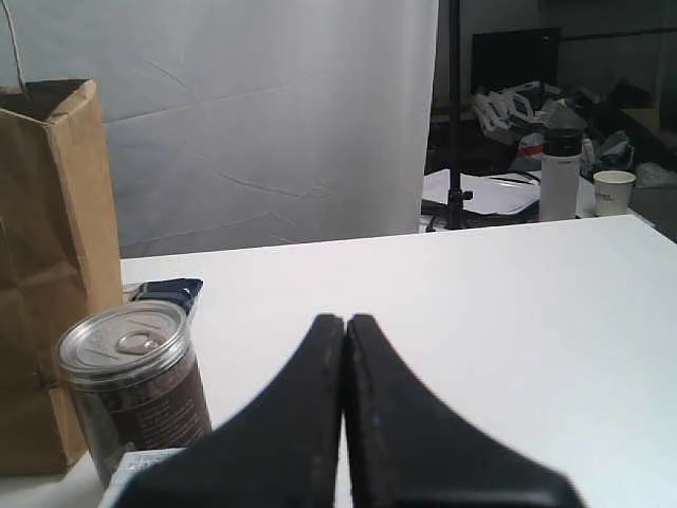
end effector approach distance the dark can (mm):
129
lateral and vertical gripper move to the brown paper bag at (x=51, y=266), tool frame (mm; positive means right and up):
[-194, -72]
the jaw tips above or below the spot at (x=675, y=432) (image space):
above
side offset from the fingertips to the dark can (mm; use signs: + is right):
-107
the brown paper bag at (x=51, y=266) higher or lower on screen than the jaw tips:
higher
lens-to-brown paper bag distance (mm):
359
